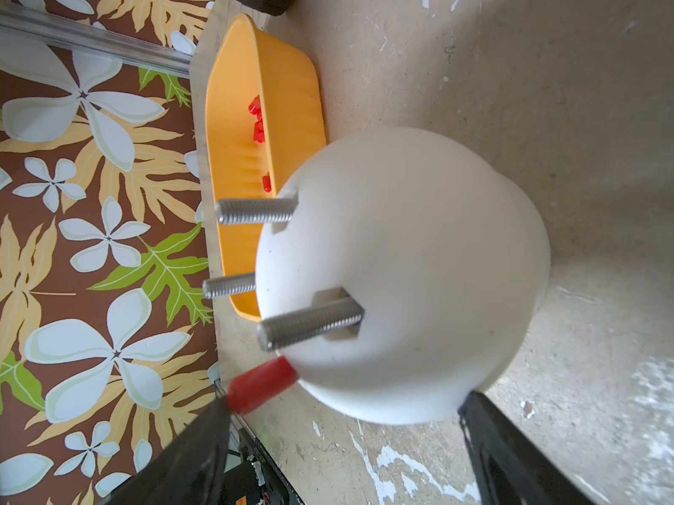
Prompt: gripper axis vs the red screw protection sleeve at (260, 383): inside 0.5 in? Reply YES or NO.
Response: NO

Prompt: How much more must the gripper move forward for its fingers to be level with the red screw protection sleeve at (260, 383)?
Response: 0.5 cm in the pointing direction.

